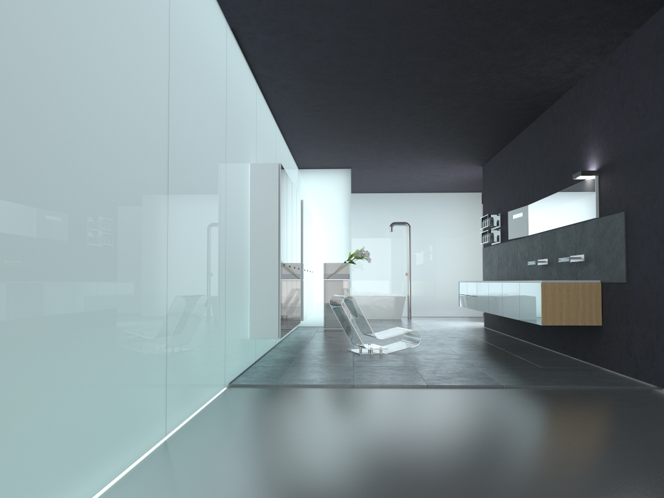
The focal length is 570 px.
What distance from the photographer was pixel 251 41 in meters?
6.49

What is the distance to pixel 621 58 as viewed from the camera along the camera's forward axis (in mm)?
6577

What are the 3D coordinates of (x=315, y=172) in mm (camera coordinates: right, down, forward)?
(-396, -2141, 13774)

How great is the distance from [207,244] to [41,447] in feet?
9.59

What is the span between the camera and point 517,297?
26.8 ft

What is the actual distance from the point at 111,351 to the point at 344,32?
4542mm

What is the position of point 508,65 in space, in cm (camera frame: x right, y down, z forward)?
(223, -246, 724)

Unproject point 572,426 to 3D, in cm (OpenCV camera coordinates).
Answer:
(182, 124, 433)

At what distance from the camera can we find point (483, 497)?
2.90 metres

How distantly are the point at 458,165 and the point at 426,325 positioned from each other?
12.8 feet

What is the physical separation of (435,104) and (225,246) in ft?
14.9

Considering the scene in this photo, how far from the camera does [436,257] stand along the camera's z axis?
17.4 meters

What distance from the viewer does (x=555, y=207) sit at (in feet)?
28.3

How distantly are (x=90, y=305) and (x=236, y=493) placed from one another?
1213 mm

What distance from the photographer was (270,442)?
12.8 ft

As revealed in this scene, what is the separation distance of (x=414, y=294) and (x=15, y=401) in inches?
616

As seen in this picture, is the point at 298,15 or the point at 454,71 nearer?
the point at 298,15

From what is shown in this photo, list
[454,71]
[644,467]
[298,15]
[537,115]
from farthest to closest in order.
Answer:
[537,115]
[454,71]
[298,15]
[644,467]

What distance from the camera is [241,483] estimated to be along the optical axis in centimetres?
311

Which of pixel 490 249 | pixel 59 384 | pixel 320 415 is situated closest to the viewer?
pixel 59 384

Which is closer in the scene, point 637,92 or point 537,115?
point 637,92

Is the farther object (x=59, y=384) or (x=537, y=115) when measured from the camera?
(x=537, y=115)

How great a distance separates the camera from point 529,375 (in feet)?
21.6
